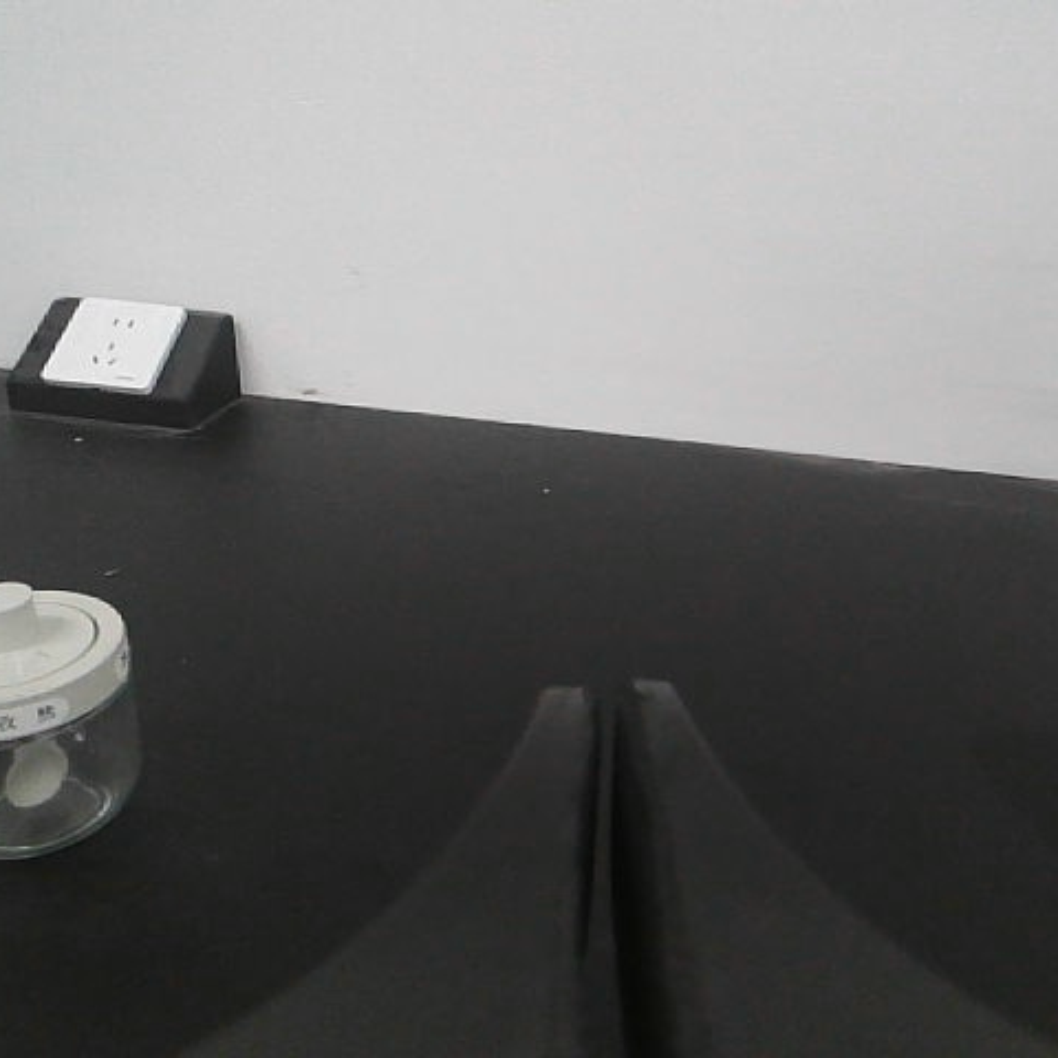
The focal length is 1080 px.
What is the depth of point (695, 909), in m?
0.08
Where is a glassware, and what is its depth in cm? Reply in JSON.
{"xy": [16, 719], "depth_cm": 38.2}
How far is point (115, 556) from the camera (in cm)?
64.2
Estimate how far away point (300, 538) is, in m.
0.68
